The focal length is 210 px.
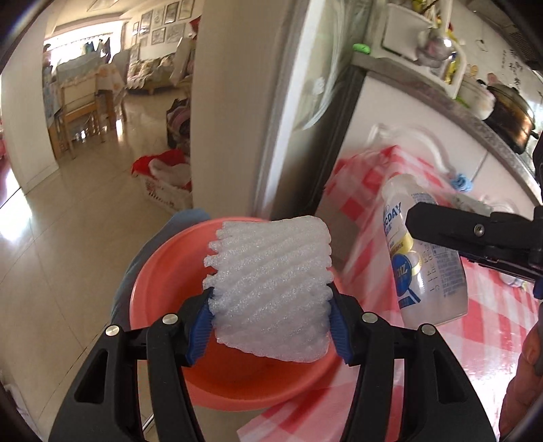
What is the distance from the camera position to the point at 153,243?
239mm

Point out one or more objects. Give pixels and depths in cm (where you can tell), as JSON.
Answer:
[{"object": "white foam fruit net", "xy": [272, 289]}, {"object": "orange plastic basin", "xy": [163, 272], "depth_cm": 20.2}, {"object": "tiled floor", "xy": [68, 238]}, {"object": "bottle", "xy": [421, 262], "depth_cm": 8.3}]

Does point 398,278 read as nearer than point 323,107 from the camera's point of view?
Yes

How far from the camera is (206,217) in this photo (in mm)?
330

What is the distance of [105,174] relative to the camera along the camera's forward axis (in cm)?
109.0

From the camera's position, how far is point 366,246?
12.32 inches

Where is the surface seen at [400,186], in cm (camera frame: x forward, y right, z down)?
(11.2, 8.0, -2.4)

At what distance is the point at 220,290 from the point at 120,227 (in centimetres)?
103.8

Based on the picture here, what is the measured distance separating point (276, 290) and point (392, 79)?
1.813 feet

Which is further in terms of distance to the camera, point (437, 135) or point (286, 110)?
point (437, 135)

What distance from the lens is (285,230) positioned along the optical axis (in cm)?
12.3

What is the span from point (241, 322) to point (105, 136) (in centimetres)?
241.8

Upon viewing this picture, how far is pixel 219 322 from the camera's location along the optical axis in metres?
0.094

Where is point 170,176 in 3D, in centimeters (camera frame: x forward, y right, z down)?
(87.4, -47.4, -22.3)

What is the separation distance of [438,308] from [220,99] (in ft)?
1.328

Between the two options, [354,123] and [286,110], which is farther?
[354,123]

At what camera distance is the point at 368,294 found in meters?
0.206

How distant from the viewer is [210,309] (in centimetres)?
9.5
